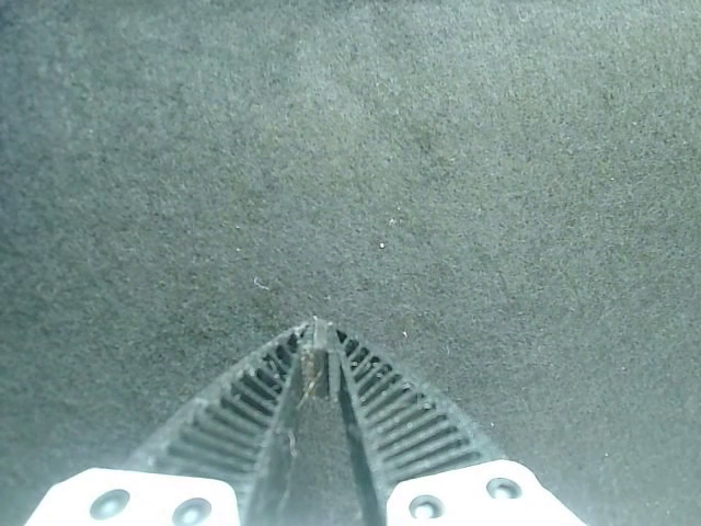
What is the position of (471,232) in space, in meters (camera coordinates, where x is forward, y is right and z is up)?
(0.147, 0.033, 0.009)

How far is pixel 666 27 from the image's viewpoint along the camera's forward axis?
6.63 inches

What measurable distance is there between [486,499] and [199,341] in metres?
0.09

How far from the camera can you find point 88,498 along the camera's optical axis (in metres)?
0.07

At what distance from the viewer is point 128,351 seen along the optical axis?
13.2 centimetres

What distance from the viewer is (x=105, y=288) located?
133 mm

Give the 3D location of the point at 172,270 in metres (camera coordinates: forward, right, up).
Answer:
(0.136, -0.052, -0.002)

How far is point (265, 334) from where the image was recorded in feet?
0.45

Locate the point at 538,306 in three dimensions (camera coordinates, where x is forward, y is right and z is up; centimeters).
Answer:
(14.6, 5.2, -1.3)

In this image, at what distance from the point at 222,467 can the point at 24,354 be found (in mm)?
80

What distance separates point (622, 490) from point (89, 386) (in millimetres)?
149

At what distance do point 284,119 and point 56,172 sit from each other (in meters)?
0.06

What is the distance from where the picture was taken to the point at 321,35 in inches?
6.01

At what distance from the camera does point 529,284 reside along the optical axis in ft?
0.48

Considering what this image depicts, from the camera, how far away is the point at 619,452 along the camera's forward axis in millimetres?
142

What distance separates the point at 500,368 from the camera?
0.14 meters

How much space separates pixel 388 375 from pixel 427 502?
1.25 inches

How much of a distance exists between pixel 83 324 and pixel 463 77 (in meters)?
0.13
